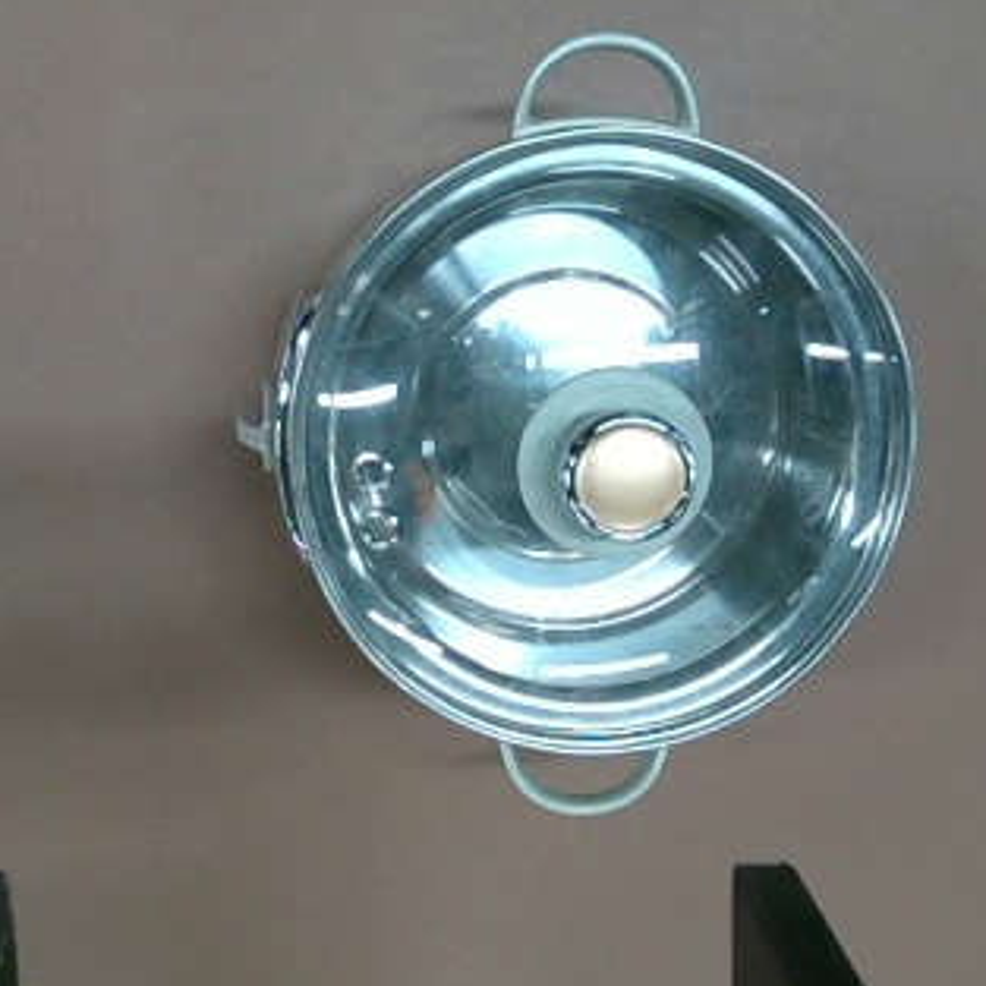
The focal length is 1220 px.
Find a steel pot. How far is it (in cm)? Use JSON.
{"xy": [584, 426], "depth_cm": 42.4}
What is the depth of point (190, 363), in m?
0.582
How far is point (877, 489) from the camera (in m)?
0.492
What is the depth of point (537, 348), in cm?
55.1
